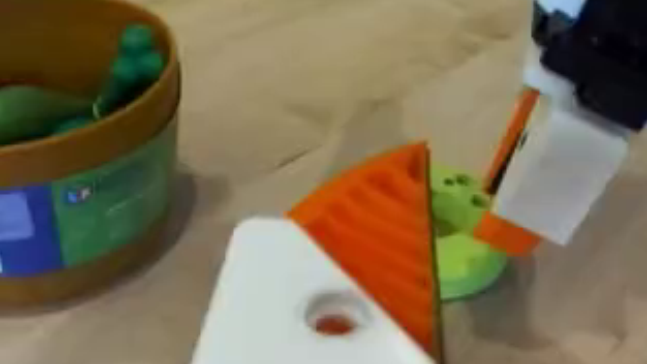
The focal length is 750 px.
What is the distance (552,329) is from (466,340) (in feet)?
0.14

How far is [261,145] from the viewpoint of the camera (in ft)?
1.53

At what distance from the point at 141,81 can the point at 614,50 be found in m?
0.22

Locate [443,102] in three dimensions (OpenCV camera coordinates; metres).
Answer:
(0.081, -0.054, 0.504)

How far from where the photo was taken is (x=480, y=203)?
0.40 metres

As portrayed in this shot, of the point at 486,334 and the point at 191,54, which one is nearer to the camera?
the point at 486,334

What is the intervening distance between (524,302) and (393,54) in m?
0.24

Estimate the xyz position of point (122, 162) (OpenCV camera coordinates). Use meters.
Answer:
(-0.084, -0.009, 0.336)

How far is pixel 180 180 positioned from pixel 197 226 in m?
0.04

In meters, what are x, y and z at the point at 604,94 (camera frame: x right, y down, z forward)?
(0.097, -0.030, 0.247)

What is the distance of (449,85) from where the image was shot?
52.0 centimetres

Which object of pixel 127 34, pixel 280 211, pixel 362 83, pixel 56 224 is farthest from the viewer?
pixel 362 83

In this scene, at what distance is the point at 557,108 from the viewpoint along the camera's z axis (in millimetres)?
256

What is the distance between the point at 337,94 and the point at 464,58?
0.11m

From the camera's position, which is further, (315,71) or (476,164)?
(315,71)

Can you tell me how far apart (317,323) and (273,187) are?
0.33 m

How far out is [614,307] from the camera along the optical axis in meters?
0.37

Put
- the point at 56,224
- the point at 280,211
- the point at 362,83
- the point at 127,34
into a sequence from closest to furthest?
the point at 56,224, the point at 127,34, the point at 280,211, the point at 362,83

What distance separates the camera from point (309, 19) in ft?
1.94

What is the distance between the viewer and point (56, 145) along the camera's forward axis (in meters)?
0.31

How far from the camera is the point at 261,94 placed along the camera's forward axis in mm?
511

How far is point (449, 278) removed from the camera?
1.172 feet
